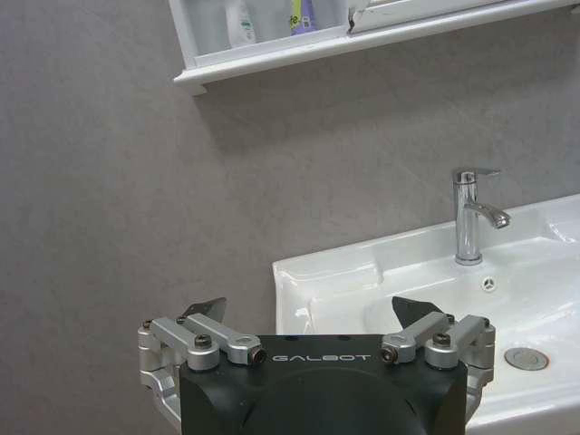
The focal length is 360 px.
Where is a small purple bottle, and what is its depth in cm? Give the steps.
Position in the image: (303, 22)
Opposite edges: (290, 18), (314, 14)
Size in the image = sqrt((314 - 290)^2 + (18 - 14)^2) = 24 px
Real size ≈ 4.1 cm
Depth = focal length * real size / size in the image = 360 * 4.1 / 24 = 61.5 cm
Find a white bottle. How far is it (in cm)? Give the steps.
Position in the image: (240, 27)
Opposite edges: (226, 24), (251, 20)
Size in the image = sqrt((251 - 226)^2 + (24 - 20)^2) = 25 px
Real size ≈ 4.3 cm
Depth = focal length * real size / size in the image = 360 * 4.3 / 25 = 61.9 cm
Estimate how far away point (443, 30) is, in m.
0.59
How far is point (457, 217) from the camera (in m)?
0.70
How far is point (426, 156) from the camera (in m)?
0.74
